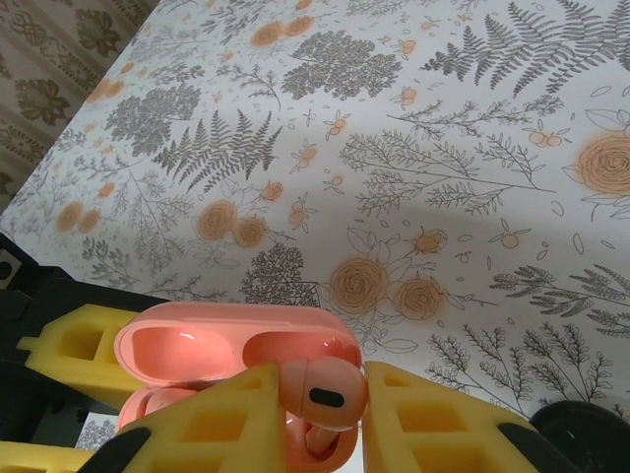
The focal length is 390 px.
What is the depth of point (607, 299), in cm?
19.9
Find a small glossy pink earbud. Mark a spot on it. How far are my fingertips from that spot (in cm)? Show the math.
Where the fingertips would meet: pixel (322, 382), depth ≈ 9.3 cm
Small glossy pink earbud: pixel (322, 389), depth ≈ 8.2 cm
Ahead = object depth - fingertip depth = 8.2 - 9.3 = -1.1 cm
Right of the fingertips ≈ 0.0 cm
Down from the fingertips ≈ -0.3 cm
Total distance = √(ahead² + right² + down²) = √((-1.1)² + 0.0² + (-0.3)²) = 1.1 cm
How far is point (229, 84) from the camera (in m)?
0.42
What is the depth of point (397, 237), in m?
0.26
